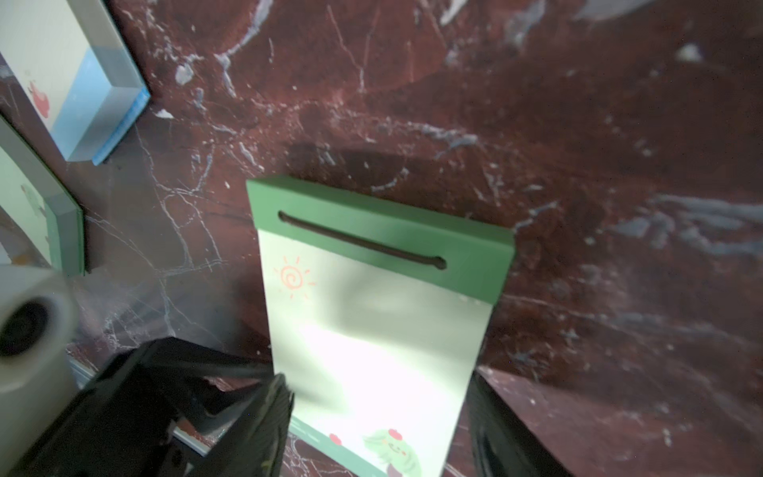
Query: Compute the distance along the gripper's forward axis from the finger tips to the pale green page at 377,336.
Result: 0.011 m
